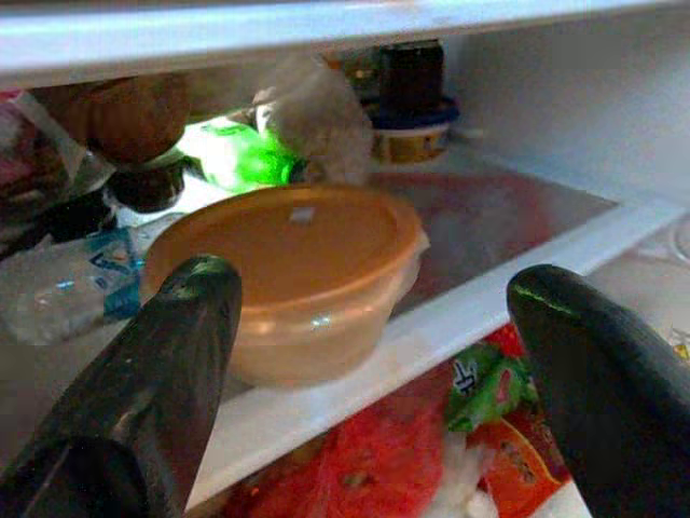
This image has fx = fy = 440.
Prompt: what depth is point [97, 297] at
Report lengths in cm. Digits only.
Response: 24.0

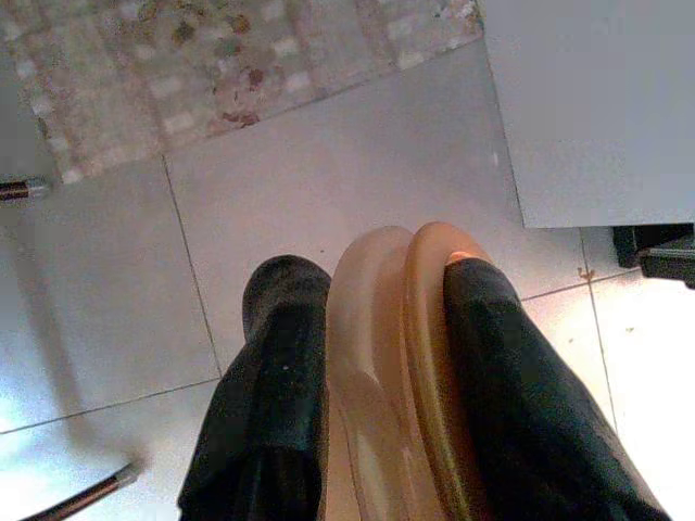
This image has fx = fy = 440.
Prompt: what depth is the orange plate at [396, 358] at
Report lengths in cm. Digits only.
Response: 7.0

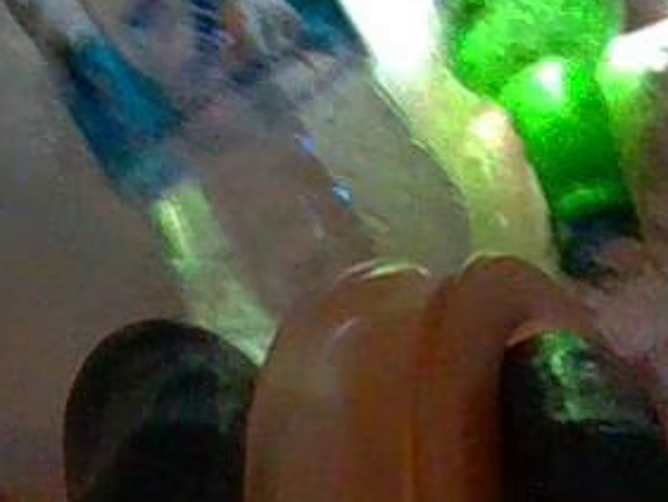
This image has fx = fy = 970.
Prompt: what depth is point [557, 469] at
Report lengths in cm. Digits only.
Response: 6.8

